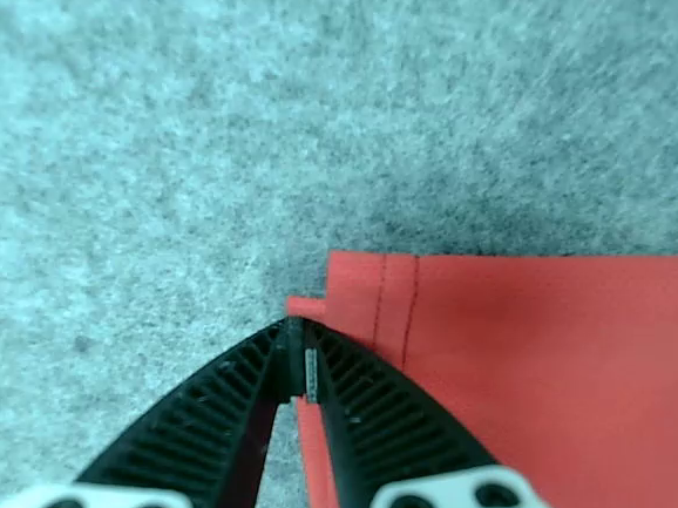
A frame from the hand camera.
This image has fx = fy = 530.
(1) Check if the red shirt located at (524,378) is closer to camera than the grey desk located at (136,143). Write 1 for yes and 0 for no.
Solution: 0
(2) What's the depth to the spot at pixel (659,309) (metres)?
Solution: approx. 0.117m
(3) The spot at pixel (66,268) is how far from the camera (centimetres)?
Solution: approx. 10.8cm
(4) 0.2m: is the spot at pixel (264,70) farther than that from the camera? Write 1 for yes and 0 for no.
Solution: 0
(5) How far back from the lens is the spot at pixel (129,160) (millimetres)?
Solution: approx. 99mm
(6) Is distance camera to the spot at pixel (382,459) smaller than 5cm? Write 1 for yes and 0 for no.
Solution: 0
